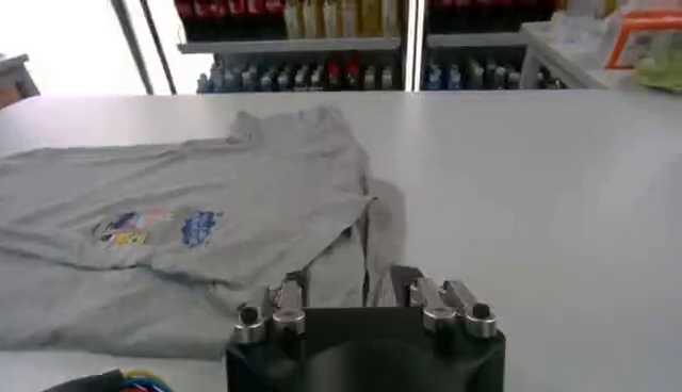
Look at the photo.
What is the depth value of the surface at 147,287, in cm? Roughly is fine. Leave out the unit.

33

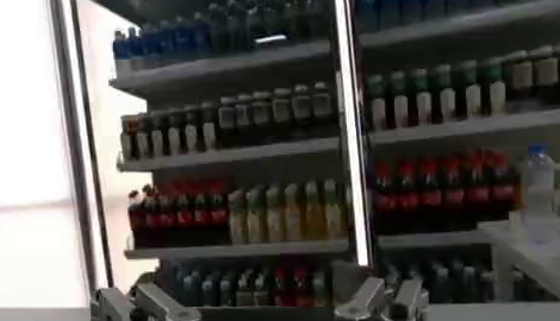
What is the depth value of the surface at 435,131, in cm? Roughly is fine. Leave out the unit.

136

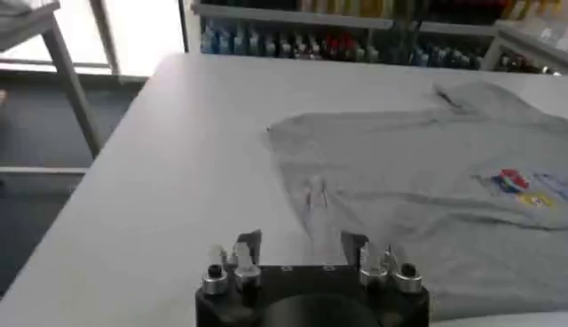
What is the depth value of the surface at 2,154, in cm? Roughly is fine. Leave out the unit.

148

